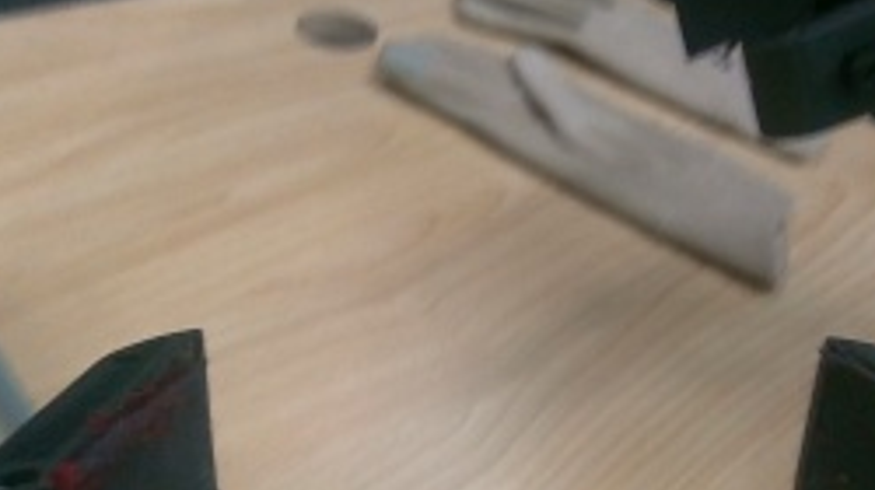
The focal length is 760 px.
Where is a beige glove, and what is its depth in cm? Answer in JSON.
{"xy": [670, 187], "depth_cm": 37.8}
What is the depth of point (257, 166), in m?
0.36
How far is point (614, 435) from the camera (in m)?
0.28
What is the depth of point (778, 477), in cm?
28.4
